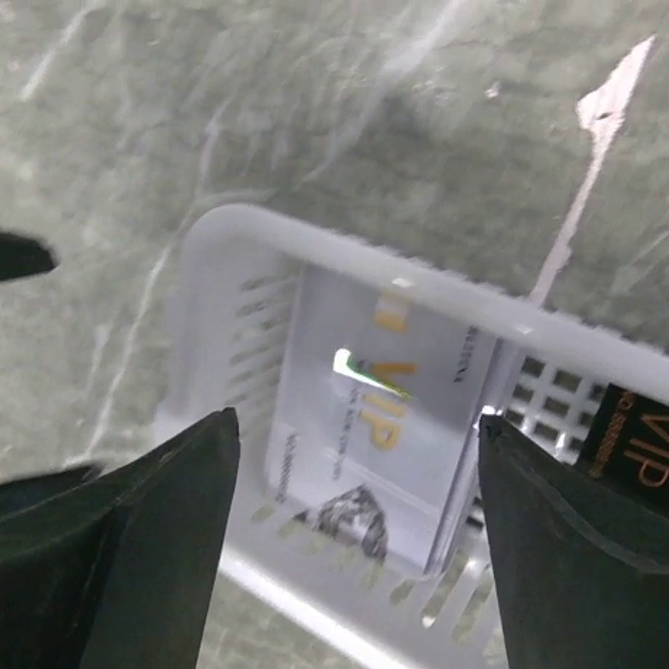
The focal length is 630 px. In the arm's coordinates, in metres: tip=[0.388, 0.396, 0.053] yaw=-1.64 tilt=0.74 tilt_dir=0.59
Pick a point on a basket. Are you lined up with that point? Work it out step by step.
Basket: pixel (414, 629)
Going straight down, the gripper lands at: (393, 396)
Gap right in the picture ≈ 0.014 m
Gap up in the picture ≈ -0.058 m
Picture right, in the arm's axes = (cos(yaw), sin(yaw)) = (cos(-1.64), sin(-1.64)) = (-0.069, -0.998)
Picture up, in the arm's axes = (-sin(yaw), cos(yaw)) = (0.998, -0.069)
Move = gap right × picture right + gap up × picture up = 0.014 × (-0.069, -0.998) + (-0.058) × (0.998, -0.069) = (-0.059, -0.010) m
New position = tip + move = (0.388, 0.396) + (-0.059, -0.010) = (0.329, 0.386) m
Distance to move = √((-0.059)² + (-0.010)²) = 0.060 m
Lined up (within 0.02 m)? 0.060 ≥ 0.02, so no
